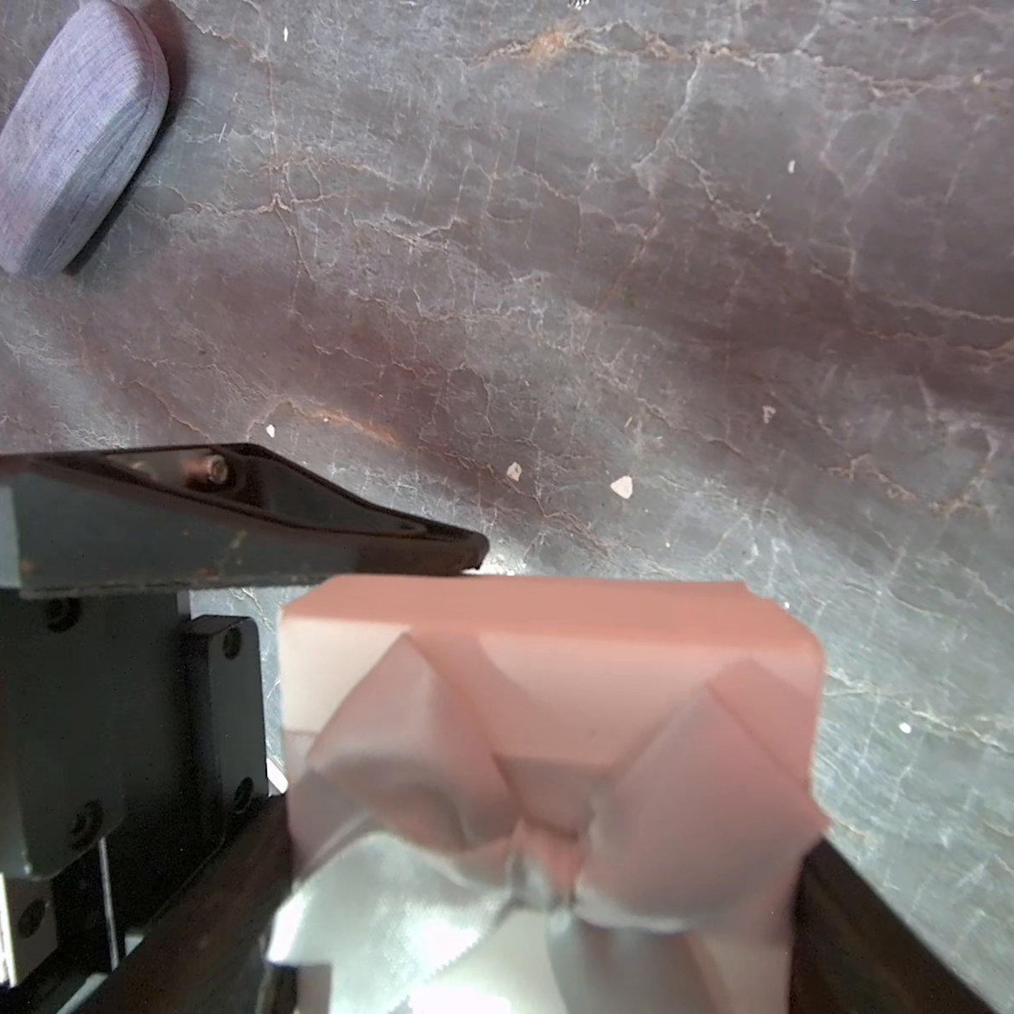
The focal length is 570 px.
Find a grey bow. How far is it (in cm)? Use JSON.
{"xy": [702, 821], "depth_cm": 7.0}
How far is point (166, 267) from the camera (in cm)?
32.6
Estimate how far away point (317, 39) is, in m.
0.272
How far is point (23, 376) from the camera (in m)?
0.389
